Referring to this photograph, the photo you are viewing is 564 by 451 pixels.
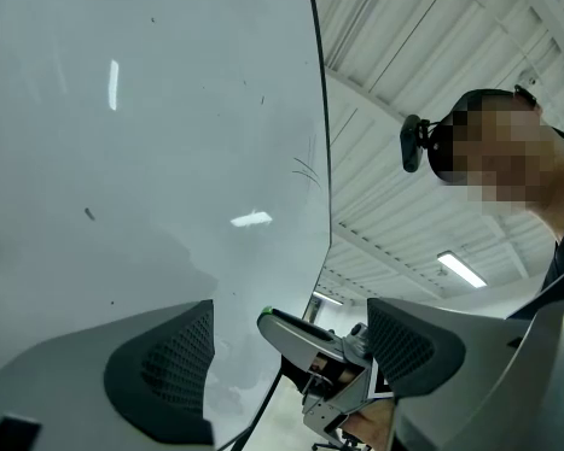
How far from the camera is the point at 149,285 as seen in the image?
0.137m

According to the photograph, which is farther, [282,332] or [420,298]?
[420,298]

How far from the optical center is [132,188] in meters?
0.110

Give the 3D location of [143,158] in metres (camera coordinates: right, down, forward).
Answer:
(-0.102, -0.047, 0.111)

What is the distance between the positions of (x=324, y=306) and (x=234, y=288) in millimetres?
4760

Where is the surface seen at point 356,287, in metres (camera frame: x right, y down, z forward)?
(1.741, 1.492, 3.993)

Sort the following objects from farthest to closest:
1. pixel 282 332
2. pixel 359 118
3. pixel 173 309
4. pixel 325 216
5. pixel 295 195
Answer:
pixel 359 118 → pixel 325 216 → pixel 295 195 → pixel 282 332 → pixel 173 309

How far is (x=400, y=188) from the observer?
1783mm

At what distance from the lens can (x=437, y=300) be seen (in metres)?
2.742

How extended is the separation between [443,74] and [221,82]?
5.653 feet

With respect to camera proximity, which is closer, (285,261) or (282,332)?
(282,332)

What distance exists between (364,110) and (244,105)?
1458 mm

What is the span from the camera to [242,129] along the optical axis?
0.630ft

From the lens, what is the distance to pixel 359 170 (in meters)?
1.864

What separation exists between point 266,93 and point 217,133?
103mm

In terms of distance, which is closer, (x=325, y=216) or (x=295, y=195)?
(x=295, y=195)

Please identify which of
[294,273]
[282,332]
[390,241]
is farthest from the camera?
[390,241]

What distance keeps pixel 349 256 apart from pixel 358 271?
0.589m

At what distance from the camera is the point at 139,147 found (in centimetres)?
10.6

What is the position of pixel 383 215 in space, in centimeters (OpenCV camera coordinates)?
(133.7, -12.4, 219.1)

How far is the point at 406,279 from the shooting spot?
2.853m

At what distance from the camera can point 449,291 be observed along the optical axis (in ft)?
8.766

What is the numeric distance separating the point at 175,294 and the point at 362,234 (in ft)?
9.395
